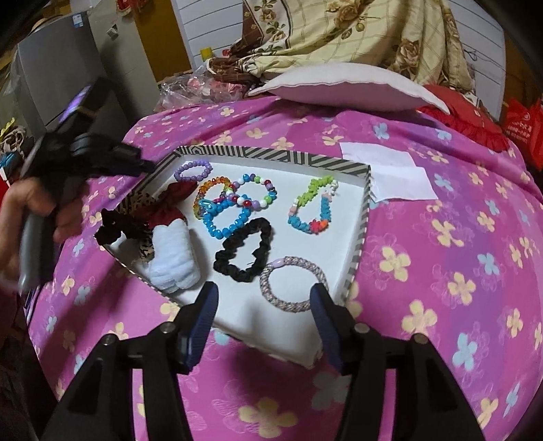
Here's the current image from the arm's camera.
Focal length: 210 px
**Determine whether the surface at 179,107 or the surface at 96,215 is closer to the camera. Format: JSON**
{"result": "surface at 96,215"}

**Determine whether the surface at 255,165 or the surface at 366,371 is closer to the camera. Format: JSON**
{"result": "surface at 366,371"}

**Determine whether the surface at 229,362 or the surface at 434,202 is closer to the camera. Format: JSON**
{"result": "surface at 229,362"}

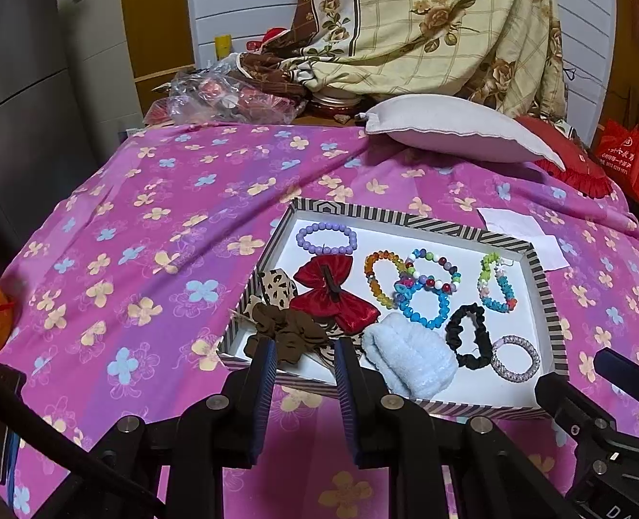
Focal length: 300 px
**Determine whether the surface at 216,364 or the surface at 451,126 is closer to the camera. Format: JSON**
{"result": "surface at 216,364"}

**Determine whether the surface at 153,399 or the surface at 374,257 is closer to the camera. Format: JSON**
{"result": "surface at 153,399"}

**Determine whether the surface at 158,390 or the surface at 103,65 is closer to the camera. Format: JSON**
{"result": "surface at 158,390"}

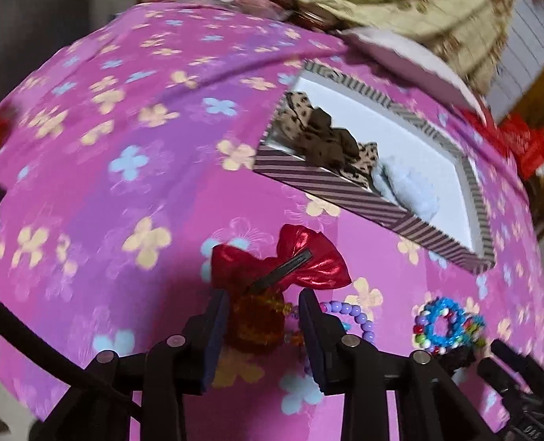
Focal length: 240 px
**Determine whether the surface at 202,297 or the surface at 381,286 is closer to the camera. Format: JSON**
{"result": "surface at 202,297"}

**Determine whether the surface at 438,289 or the surface at 171,343 is closer to the camera. Format: JSON**
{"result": "surface at 171,343"}

**Determine whether the surface at 302,163 or the surface at 313,67 is closer to the camera. Format: JSON**
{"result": "surface at 302,163"}

